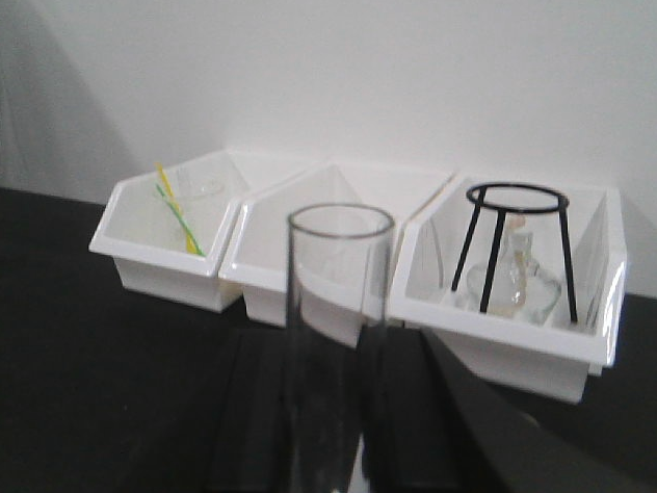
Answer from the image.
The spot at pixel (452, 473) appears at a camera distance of 7.3 centimeters.
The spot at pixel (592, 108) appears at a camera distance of 49.4 centimeters.
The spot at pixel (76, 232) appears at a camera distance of 72.3 centimeters.
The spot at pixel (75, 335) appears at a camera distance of 47.5 centimeters.
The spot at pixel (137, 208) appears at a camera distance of 55.0 centimeters.
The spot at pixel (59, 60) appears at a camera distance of 76.8 centimeters.
